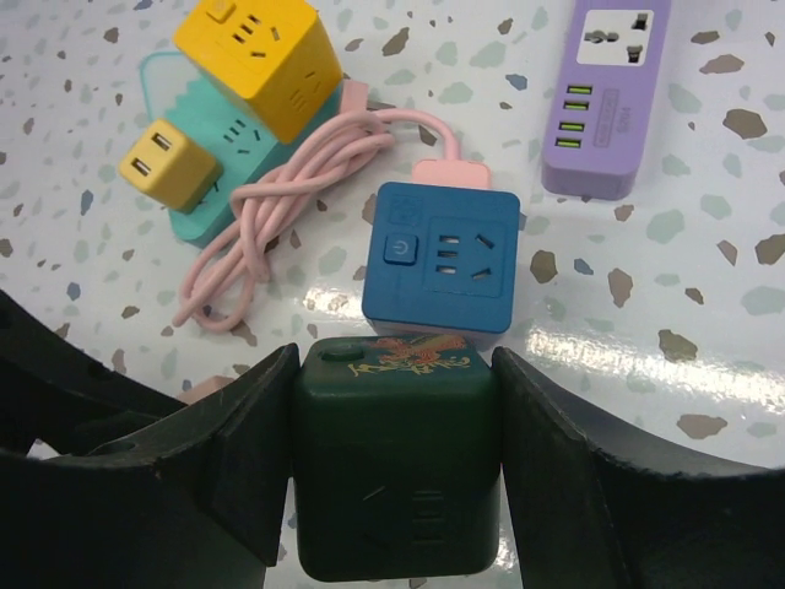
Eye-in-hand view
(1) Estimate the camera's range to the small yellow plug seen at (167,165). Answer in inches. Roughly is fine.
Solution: 10 in
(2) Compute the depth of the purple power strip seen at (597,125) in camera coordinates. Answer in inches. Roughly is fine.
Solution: 10 in
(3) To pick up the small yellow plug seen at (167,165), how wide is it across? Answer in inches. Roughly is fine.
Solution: 2 in
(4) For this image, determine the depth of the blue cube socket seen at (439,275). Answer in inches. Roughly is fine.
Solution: 8 in
